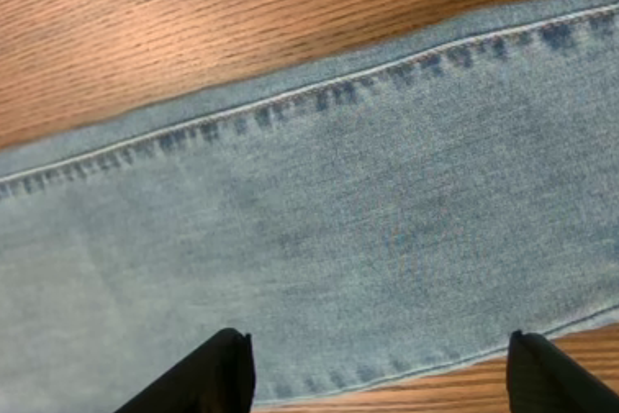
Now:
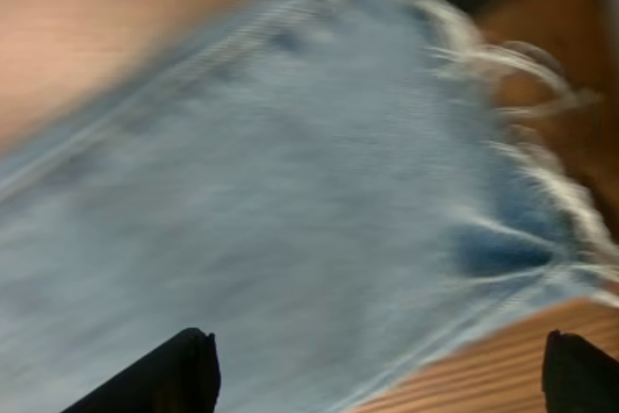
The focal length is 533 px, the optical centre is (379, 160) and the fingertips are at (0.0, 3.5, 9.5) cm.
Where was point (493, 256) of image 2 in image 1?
out of view
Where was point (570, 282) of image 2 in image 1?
out of view
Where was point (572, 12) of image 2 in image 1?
out of view
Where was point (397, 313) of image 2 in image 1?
[561, 284]
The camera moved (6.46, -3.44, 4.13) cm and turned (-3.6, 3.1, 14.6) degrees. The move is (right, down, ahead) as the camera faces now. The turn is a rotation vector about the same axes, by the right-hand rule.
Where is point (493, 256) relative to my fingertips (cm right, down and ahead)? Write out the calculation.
In image 1: out of view, so can't triangulate
Estimated depth ~ 16.6 cm
Right of the camera = (x - centre x) * depth / focal length = (493 - 379) * 16.6 / 533 = 3.6 cm
Down from the camera = (y - centre y) * depth / focal length = (256 - 160) * 16.6 / 533 = 3.0 cm
Offset = (right, down, depth) - fingertips = (3.6, 3.0, 16.6) - (0.0, 3.5, 9.5) = (3.6, -0.5, 7.1) cm
Between the fingers? no
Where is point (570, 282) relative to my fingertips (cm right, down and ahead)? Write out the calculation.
In image 1: out of view, so can't triangulate
Estimated depth ~ 15.9 cm
Right of the camera = (x - centre x) * depth / focal length = (570 - 379) * 15.9 / 533 = 5.7 cm
Down from the camera = (y - centre y) * depth / focal length = (282 - 160) * 15.9 / 533 = 3.6 cm
Offset = (right, down, depth) - fingertips = (5.7, 3.6, 15.9) - (0.0, 3.5, 9.5) = (5.7, 0.1, 6.4) cm
Between the fingers? no
